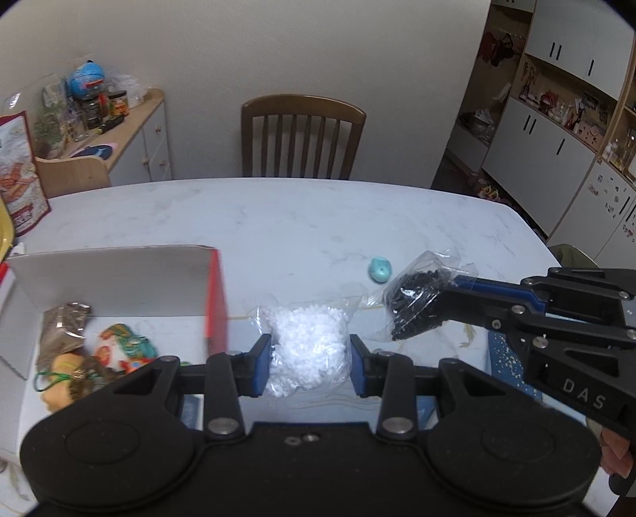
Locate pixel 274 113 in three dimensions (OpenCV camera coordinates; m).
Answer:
(-0.129, -0.544, 0.918)

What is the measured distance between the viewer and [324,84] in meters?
0.964

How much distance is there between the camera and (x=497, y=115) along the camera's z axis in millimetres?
2099

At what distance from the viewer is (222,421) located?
0.200ft

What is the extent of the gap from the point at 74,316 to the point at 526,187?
8.714ft

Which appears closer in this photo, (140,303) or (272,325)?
(272,325)

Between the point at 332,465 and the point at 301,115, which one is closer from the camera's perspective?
the point at 332,465

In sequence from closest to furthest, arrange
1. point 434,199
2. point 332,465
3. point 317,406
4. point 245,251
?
point 332,465 → point 317,406 → point 245,251 → point 434,199

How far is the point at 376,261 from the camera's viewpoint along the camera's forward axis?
0.402 meters

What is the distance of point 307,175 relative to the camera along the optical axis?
1156 mm

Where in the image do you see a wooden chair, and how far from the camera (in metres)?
[303, 106], 0.923 metres

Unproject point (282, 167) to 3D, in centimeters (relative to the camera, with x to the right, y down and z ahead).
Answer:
(-11.7, -41.0, 111.9)

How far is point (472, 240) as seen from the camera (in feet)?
1.685

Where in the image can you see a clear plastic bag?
[308,349]

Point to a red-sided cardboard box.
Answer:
(216, 294)

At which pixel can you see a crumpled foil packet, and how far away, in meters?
(63,326), 0.228 meters

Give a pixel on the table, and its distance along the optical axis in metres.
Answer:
(278, 222), 0.458 metres

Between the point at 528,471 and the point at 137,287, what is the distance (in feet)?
1.083

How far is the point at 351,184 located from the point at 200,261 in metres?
0.393

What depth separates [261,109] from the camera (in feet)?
2.905

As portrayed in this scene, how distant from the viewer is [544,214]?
1720 mm

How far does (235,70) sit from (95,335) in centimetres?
98.2
